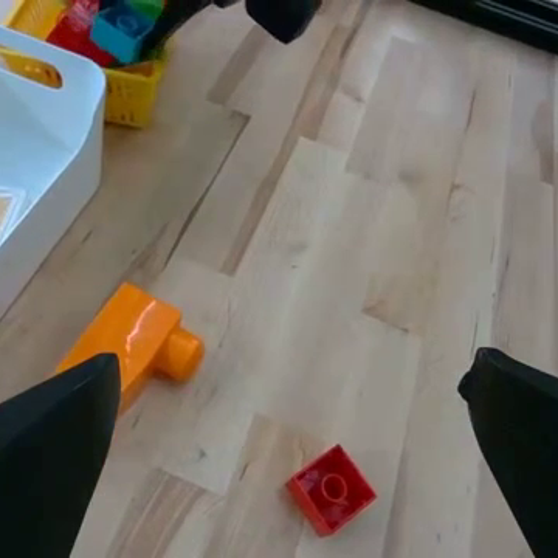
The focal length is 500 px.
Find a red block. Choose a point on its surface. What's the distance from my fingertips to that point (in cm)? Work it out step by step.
Where the fingertips would meet: at (293, 371), depth ≈ 11.0 cm
Red block: at (332, 493), depth ≈ 25.7 cm
Forward = object depth - fingertip depth = 25.7 - 11.0 = 14.7 cm
Right of the fingertips ≈ 3.4 cm
Down from the fingertips ≈ 8.9 cm
Total distance = sqrt(forward^2 + right^2 + down^2) = sqrt(14.7^2 + 3.4^2 + 8.9^2) = 17.5 cm
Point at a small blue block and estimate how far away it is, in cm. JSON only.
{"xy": [123, 25], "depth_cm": 33.3}
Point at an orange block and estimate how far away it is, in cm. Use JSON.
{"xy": [137, 332], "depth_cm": 26.7}
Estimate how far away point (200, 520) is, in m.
0.25
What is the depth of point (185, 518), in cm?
25.3
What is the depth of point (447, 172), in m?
0.42
